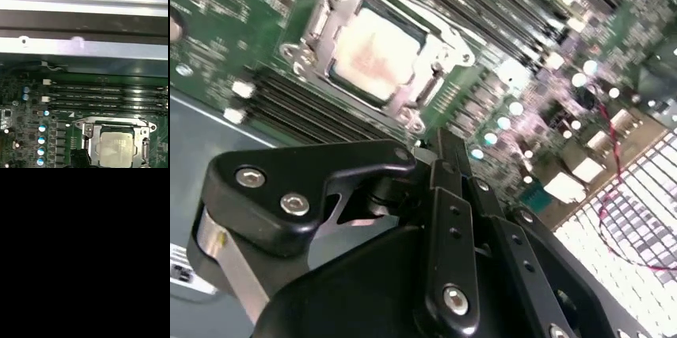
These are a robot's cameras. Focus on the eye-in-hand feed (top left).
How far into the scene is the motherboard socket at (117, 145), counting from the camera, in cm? It's roughly 21.6 centimeters from the lens.
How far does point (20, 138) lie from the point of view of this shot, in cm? Depth: 21.4 centimeters.
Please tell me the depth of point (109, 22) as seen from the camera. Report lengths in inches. I'd estimate 3.0 inches.
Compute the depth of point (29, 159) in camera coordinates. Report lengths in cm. Roughly 21.4 centimeters.
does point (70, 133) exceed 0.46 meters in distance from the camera No
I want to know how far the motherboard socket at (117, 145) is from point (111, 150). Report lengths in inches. They're about 0.3 inches apart.
